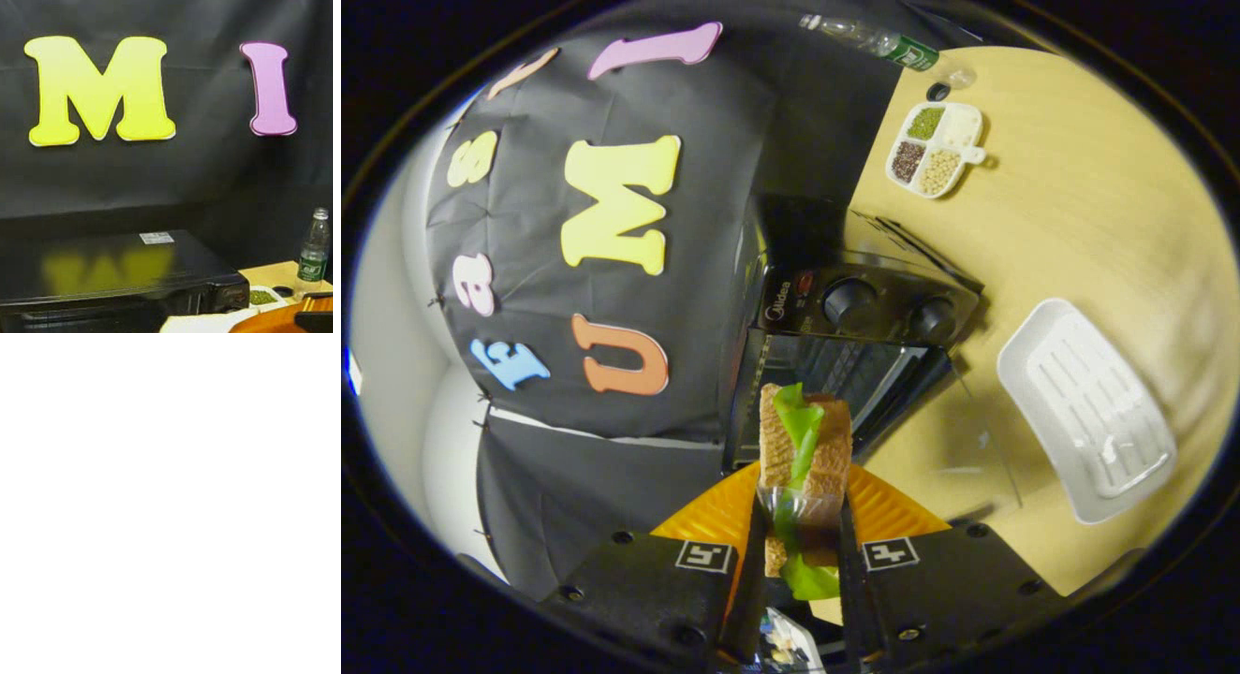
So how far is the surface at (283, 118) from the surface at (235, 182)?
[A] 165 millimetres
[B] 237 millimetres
[B]
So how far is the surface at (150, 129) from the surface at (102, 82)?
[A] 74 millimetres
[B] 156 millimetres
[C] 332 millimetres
[B]
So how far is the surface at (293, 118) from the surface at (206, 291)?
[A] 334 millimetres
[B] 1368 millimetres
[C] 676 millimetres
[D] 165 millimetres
[C]
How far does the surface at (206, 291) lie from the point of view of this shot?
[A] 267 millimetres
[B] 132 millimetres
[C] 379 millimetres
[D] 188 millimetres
[C]
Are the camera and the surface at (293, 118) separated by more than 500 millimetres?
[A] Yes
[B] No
[A]
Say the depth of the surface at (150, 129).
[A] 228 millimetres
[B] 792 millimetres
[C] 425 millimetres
[B]
